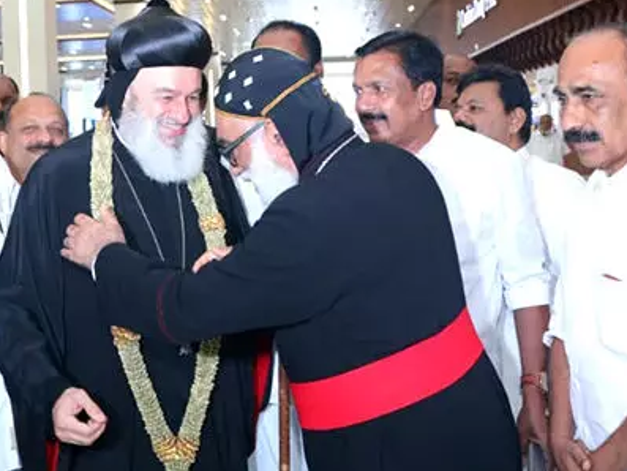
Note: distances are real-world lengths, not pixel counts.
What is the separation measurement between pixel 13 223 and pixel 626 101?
1521 mm

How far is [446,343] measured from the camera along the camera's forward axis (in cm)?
222

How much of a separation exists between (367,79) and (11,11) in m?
11.5

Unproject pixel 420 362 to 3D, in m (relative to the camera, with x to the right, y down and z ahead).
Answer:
(0.22, 0.27, 2.18)

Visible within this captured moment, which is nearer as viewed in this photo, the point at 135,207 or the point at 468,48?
the point at 135,207

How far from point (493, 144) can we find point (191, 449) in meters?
1.73

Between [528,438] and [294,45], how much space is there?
5.68 feet

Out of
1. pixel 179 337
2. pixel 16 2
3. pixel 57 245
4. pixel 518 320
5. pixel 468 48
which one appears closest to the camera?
pixel 179 337

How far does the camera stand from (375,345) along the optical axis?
2.15 m

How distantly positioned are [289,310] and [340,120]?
466mm

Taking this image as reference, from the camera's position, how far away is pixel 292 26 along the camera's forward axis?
4.12m

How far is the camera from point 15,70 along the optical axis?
13.9 metres

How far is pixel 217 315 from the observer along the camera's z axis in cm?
204

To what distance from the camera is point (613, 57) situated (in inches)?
98.4

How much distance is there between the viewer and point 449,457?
86.9 inches

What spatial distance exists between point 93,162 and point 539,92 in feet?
35.2

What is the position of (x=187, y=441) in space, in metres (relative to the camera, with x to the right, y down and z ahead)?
(-0.31, 0.50, 2.48)

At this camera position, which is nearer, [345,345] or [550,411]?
[345,345]

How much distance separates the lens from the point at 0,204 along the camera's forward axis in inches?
130

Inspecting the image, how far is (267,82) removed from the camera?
222 cm

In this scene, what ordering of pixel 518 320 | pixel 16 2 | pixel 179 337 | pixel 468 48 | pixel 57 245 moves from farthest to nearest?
pixel 468 48 → pixel 16 2 → pixel 518 320 → pixel 57 245 → pixel 179 337

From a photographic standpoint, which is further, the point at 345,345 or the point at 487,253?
the point at 487,253

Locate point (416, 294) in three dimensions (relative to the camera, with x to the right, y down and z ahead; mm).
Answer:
(210, 122, 2158)
